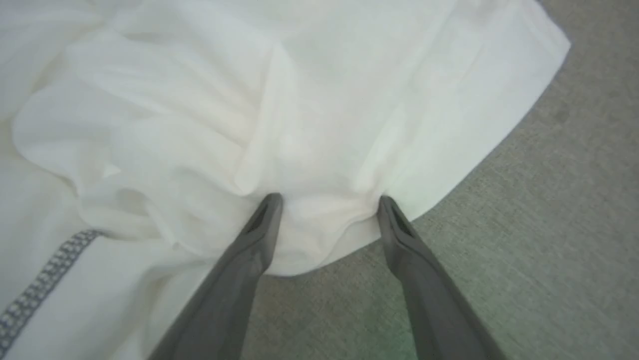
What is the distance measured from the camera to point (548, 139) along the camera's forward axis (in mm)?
108

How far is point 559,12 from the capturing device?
12.3 cm

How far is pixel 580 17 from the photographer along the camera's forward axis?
12.2 centimetres

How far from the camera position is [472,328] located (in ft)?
0.189

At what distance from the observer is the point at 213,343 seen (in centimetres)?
5.7
